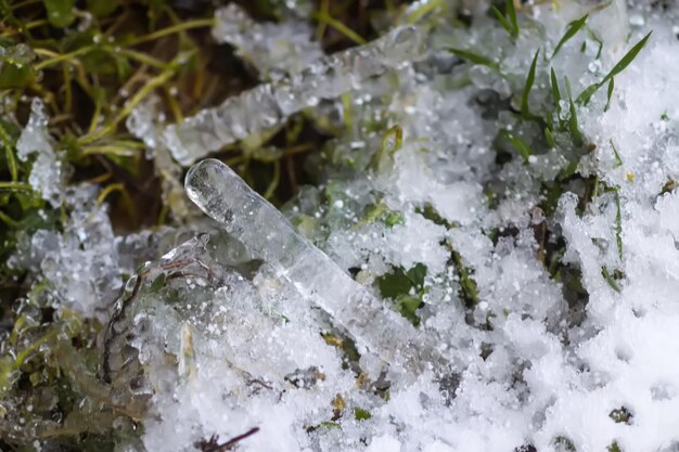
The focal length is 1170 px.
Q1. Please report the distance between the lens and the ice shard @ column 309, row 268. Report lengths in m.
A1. 0.322 meters

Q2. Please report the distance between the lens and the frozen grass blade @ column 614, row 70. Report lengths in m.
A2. 0.323 meters

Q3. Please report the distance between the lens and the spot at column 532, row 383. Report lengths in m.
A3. 0.320 meters

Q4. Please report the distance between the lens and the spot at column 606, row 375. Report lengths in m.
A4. 0.315 meters

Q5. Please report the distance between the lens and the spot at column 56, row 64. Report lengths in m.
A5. 0.383 meters

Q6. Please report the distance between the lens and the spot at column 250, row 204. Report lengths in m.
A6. 0.325 meters

